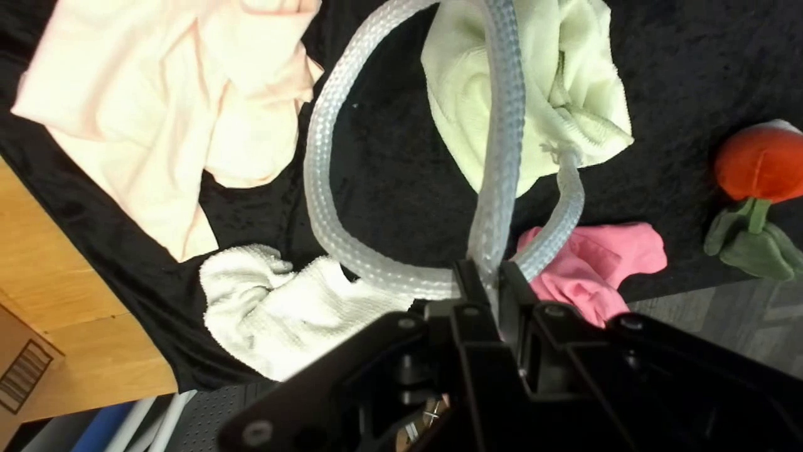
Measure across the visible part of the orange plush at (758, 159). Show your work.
Physical span ~ 6.8 cm
Edge pixels: (758, 125), (758, 198)
Span in the image = 198 - 125 = 73 px
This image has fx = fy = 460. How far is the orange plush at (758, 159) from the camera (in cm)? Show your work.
Distance from the camera = focal length * physical span / span in the image = 460 * 6.8 / 73 = 42.8 cm
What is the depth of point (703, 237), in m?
0.523
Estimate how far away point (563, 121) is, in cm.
36.1
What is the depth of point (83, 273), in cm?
49.2
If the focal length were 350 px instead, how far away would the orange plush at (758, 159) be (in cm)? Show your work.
Distance from the camera = focal length * physical span / span in the image = 350 * 6.8 / 73 = 32.6 cm
